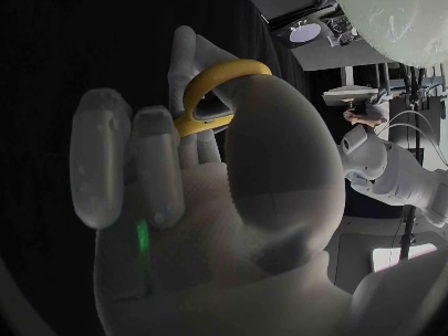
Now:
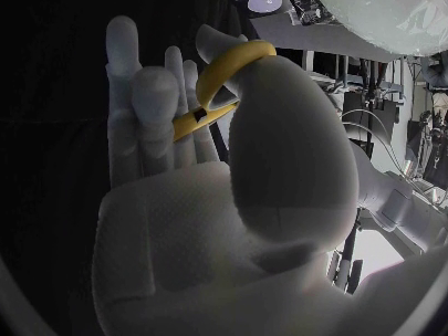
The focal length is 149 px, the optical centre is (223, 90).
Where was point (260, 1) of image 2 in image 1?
[301, 32]
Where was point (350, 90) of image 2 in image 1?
[394, 96]
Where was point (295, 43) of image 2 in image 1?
[335, 62]
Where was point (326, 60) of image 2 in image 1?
[366, 71]
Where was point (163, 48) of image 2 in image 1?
hidden
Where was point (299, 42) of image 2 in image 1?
[338, 61]
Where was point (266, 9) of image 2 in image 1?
[306, 38]
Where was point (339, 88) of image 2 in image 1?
[382, 97]
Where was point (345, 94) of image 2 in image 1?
[390, 102]
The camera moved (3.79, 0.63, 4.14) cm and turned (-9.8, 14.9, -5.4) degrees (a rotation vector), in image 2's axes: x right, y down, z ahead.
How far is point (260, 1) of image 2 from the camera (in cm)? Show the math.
Same point in image 1: (301, 32)
Lens distortion: too large to triangulate
Depth: about 37.3 cm
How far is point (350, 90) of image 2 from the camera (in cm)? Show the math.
Same point in image 1: (394, 96)
Lens distortion: too large to triangulate
Depth: about 116.0 cm
